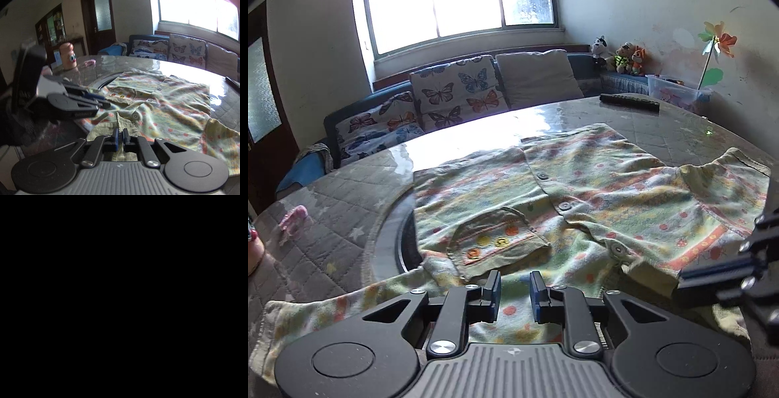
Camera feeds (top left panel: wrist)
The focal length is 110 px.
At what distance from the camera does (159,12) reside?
5.816 feet

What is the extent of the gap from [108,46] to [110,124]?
268.3 cm

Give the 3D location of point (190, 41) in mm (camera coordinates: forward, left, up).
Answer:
(1208, -1038, 932)

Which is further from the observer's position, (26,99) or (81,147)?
(26,99)

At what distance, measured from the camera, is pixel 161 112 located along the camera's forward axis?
0.246m

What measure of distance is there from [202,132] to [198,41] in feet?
5.555

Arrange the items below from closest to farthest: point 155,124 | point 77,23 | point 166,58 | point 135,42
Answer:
point 155,124, point 166,58, point 135,42, point 77,23

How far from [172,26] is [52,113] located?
2.635 m

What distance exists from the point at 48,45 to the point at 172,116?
5217 millimetres

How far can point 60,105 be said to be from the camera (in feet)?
0.431

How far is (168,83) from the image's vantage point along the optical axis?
344 mm

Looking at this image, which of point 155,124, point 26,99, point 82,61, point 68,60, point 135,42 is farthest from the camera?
point 135,42

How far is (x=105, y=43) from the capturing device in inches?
96.04

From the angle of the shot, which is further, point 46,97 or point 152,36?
point 152,36

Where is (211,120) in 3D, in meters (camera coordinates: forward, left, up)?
(0.183, -0.200, -0.035)

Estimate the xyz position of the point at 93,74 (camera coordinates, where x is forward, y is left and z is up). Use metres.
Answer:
(0.466, 0.114, 0.131)

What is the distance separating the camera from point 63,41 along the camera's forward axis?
228.6 centimetres

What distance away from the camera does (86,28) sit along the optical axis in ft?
7.223

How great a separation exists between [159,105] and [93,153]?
234mm

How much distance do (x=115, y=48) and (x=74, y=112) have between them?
163.1 centimetres

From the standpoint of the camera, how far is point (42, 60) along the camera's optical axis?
94 millimetres

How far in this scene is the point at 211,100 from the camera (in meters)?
0.261

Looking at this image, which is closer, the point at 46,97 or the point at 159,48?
the point at 46,97
